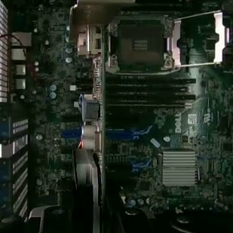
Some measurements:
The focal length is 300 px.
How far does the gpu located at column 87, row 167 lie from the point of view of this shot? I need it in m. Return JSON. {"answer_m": 0.147}
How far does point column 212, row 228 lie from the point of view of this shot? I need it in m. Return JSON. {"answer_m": 0.106}
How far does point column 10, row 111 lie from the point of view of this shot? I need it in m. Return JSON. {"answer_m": 0.302}
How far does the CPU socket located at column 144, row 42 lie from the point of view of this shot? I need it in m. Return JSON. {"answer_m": 0.390}
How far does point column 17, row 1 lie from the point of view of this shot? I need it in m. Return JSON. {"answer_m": 0.344}
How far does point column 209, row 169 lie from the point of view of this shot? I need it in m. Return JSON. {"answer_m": 0.409}
